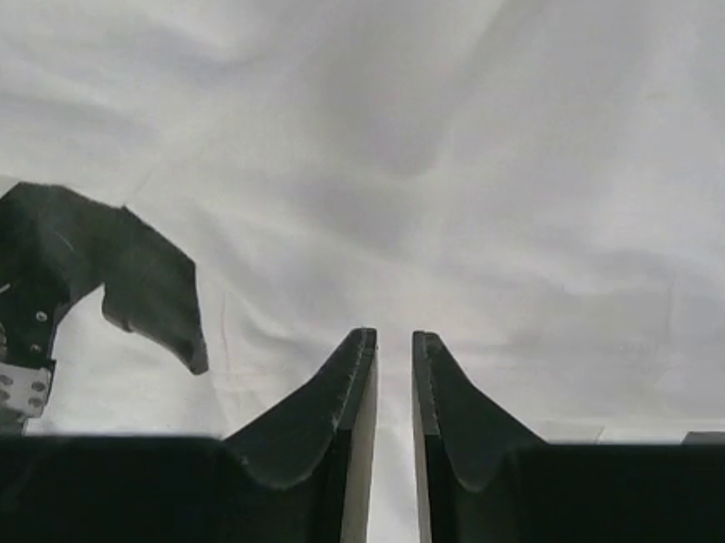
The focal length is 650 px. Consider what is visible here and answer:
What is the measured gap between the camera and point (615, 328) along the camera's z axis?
19.3 cm

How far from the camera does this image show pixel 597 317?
19.2cm

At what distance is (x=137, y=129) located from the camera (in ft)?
0.572

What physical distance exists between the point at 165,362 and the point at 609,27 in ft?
0.527

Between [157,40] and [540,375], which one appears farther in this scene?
[540,375]

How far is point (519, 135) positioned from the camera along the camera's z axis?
16.8 centimetres

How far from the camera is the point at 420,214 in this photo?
0.181 m

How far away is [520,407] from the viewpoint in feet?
0.677

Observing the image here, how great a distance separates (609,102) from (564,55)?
17 millimetres

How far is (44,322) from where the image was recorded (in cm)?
19.8

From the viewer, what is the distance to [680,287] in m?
0.186

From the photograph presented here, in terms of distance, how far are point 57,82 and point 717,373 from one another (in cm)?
20.8

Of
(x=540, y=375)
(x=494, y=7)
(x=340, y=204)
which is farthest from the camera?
(x=540, y=375)

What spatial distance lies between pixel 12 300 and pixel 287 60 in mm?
105

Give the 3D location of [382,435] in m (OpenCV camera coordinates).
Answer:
(0.007, 0.055, 0.220)

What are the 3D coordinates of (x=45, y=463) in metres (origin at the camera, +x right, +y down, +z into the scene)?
(-0.017, 0.010, 0.035)

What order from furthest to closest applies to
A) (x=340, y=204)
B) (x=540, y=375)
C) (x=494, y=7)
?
(x=540, y=375), (x=340, y=204), (x=494, y=7)

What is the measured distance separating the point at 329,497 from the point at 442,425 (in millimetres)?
21

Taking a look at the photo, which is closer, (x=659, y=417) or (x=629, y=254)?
(x=629, y=254)

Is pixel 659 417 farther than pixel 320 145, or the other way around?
pixel 659 417

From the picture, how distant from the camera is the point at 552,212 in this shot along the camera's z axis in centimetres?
17.8

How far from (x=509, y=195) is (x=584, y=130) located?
0.026m

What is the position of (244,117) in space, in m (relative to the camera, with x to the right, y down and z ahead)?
(-0.030, -0.040, 0.171)
